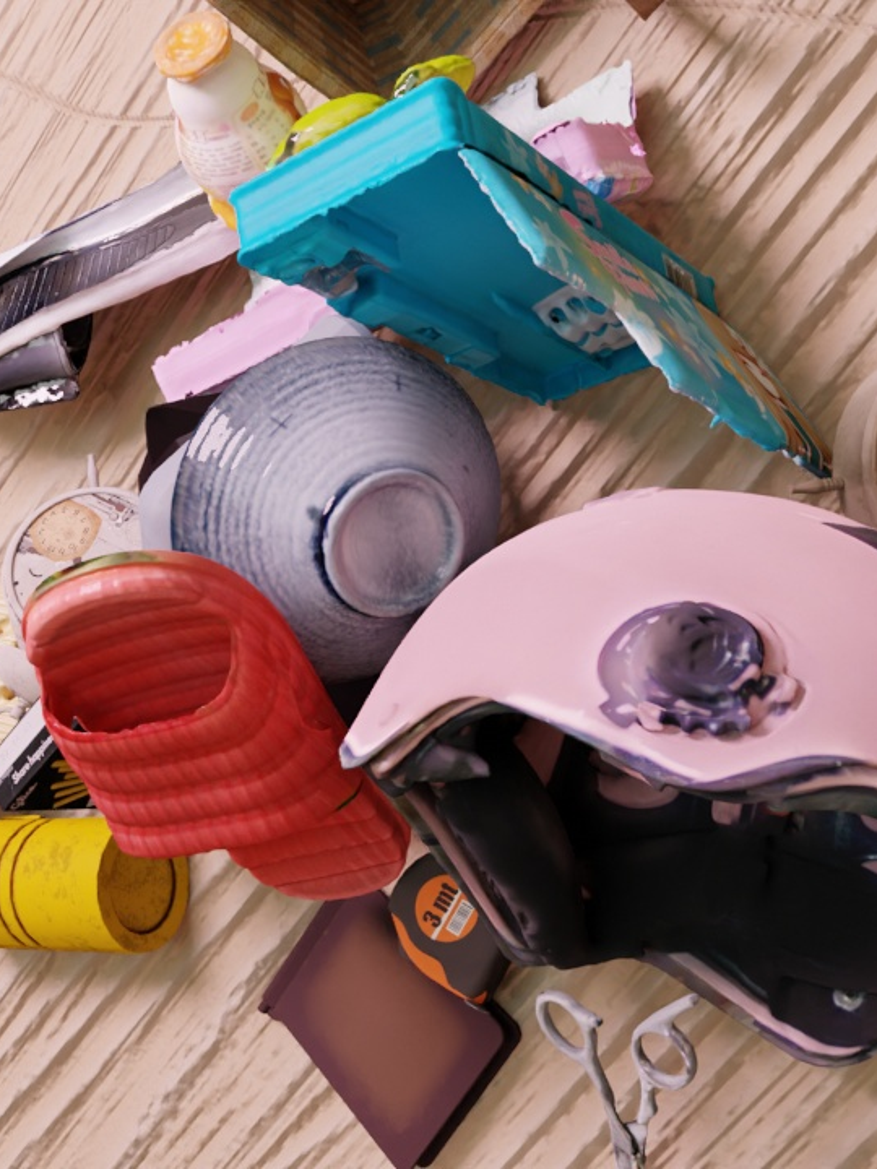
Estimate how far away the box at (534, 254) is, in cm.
54.6
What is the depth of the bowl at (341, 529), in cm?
55.0
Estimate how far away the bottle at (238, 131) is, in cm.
68.4
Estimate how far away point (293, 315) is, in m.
0.651
